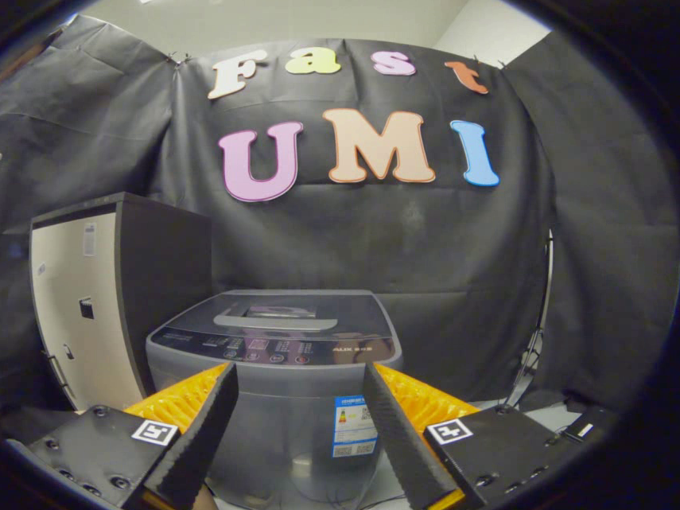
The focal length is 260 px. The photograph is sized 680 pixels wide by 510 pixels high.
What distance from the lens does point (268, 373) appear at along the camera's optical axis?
259mm

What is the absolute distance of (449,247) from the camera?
2.491 ft

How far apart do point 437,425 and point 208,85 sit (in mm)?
1280

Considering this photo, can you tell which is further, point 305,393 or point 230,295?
point 230,295

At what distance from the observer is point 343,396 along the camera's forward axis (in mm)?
264

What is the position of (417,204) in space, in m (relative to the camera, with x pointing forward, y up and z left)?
(0.758, 0.174, -0.240)

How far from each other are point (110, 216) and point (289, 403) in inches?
14.26

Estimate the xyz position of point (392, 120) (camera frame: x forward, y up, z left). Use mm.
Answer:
(746, 507, -188)

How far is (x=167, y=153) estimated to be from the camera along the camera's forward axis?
2.441 feet

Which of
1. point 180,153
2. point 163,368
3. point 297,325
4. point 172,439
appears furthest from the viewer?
point 180,153

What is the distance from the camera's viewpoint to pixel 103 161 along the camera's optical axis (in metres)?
0.501

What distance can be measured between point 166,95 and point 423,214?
1165 millimetres

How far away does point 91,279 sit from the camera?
0.770ft

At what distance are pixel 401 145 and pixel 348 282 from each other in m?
0.516

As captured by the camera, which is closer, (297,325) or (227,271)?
(297,325)

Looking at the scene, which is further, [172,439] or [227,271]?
[227,271]

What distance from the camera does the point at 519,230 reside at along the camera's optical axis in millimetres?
758

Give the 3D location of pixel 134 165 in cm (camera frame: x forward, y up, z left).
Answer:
(63.3, 36.4, 67.9)

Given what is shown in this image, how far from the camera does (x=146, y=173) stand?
0.707 m

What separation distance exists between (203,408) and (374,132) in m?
0.865

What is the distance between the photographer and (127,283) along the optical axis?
26.3 centimetres

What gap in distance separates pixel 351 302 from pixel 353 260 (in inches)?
10.03

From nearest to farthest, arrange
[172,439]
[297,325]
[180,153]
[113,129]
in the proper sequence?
[172,439] < [297,325] < [113,129] < [180,153]
